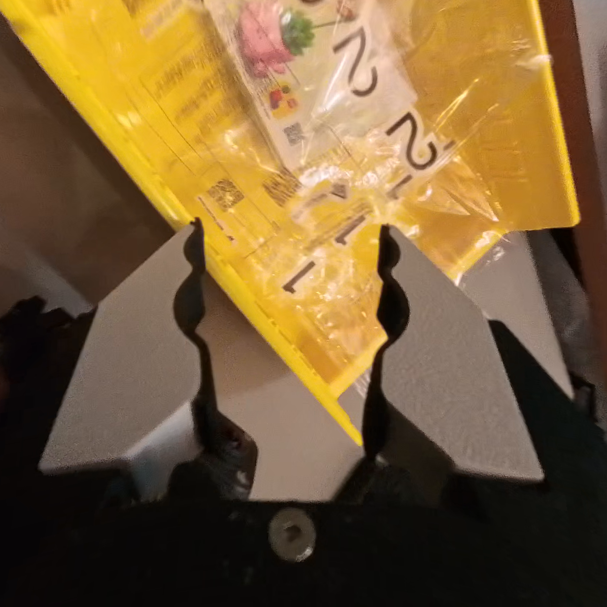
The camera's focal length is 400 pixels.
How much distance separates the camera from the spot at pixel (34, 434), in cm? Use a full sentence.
In camera coordinates, the spot at pixel (34, 434) has a depth of 6.7 cm.
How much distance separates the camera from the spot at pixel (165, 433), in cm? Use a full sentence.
In camera coordinates, the spot at pixel (165, 433) has a depth of 6.9 cm.
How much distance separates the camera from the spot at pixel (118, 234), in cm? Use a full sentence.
In camera coordinates, the spot at pixel (118, 234) has a depth of 23.3 cm.
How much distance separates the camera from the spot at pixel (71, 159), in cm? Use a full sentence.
In camera coordinates, the spot at pixel (71, 159) has a depth of 20.7 cm.
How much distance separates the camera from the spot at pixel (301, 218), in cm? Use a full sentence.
In camera coordinates, the spot at pixel (301, 218) has a depth of 26.0 cm.
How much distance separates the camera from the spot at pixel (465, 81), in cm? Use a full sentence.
In camera coordinates, the spot at pixel (465, 81) has a depth of 24.1 cm.
